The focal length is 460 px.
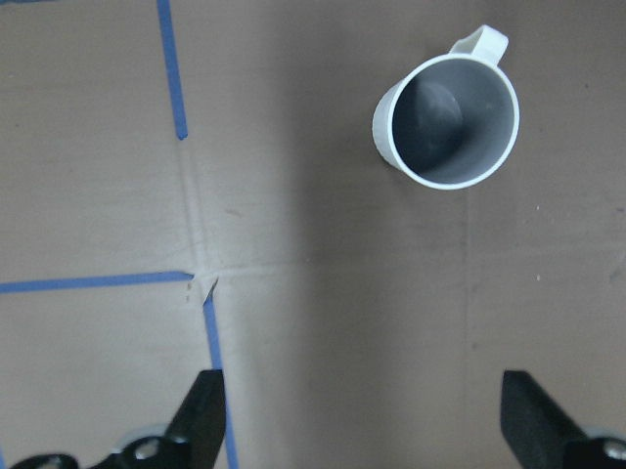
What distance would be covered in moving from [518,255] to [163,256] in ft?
1.04

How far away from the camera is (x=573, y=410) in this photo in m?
0.45

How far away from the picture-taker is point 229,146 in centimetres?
38.6

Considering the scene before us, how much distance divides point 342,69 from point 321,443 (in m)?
0.35

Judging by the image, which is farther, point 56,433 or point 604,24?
point 56,433

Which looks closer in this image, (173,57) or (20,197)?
(173,57)

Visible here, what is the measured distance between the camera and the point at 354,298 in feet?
1.38

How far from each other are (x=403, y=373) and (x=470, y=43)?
295mm

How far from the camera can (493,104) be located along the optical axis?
0.31 m

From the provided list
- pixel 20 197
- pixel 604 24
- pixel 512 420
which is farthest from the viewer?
pixel 20 197

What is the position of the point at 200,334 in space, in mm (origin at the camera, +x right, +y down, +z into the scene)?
(-114, 94, 428)

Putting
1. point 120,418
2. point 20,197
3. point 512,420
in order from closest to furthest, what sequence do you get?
point 512,420
point 20,197
point 120,418

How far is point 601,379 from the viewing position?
444 mm

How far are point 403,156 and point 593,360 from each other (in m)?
0.27

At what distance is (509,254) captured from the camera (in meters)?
0.41

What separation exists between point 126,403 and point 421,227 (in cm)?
32.9

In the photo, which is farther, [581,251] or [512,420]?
[581,251]

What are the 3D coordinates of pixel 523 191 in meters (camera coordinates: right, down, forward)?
(0.176, -0.037, 0.397)

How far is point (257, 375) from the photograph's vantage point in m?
0.44

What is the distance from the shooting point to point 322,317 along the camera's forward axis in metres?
0.42

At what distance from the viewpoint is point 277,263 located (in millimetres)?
412

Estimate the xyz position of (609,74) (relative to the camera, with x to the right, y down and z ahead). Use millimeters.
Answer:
(237, -131, 374)

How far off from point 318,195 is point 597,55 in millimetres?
255
